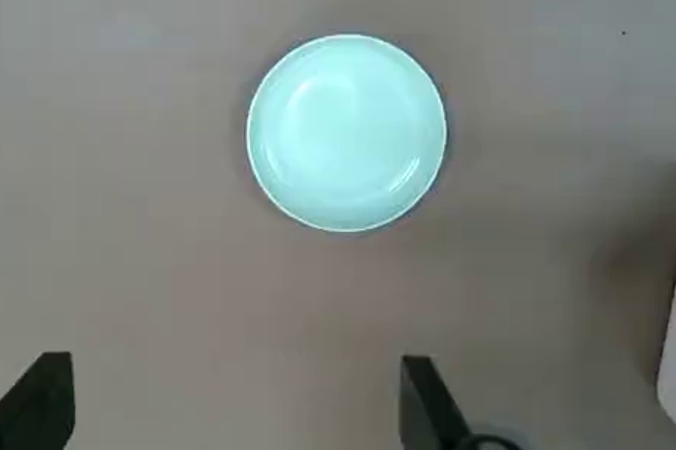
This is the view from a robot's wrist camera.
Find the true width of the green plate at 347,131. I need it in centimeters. 20.5 centimetres
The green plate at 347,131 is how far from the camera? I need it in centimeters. 60.8 centimetres
